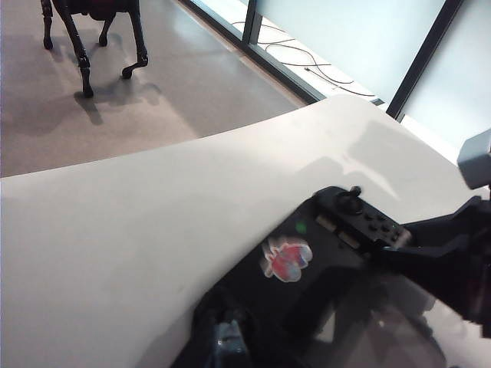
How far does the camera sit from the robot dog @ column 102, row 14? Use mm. approx. 1401 millimetres
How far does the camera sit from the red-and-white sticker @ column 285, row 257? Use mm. approx. 313 millimetres
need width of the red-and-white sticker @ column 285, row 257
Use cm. approx. 4.3 centimetres
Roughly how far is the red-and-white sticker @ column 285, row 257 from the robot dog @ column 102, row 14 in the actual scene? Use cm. approx. 146.4 centimetres
